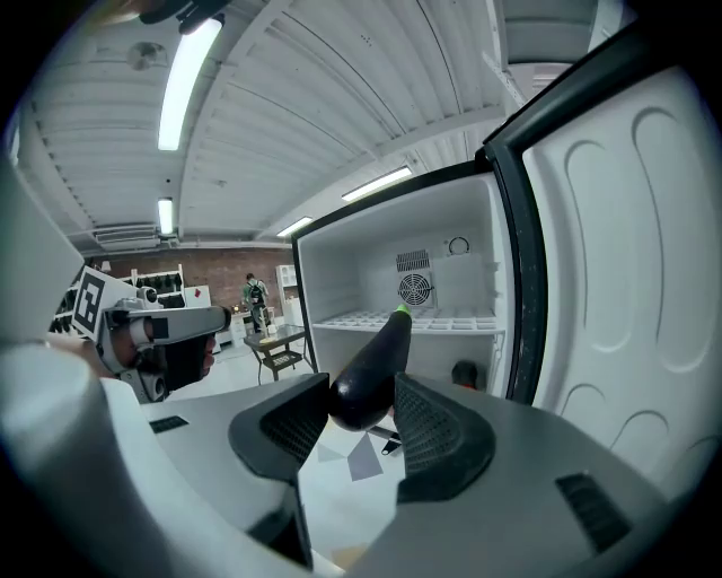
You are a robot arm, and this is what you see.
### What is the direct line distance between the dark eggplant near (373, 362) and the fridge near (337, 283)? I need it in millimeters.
352mm

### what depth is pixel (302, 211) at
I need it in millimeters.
3270mm

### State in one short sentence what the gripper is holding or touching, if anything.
The gripper is holding a dark eggplant.

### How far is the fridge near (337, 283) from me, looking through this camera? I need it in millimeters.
452mm

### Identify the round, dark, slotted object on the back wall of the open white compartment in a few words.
A fan vent cover

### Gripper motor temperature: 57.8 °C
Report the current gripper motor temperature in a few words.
57.8 °C

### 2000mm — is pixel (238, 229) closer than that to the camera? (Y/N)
N

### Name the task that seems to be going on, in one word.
Storing

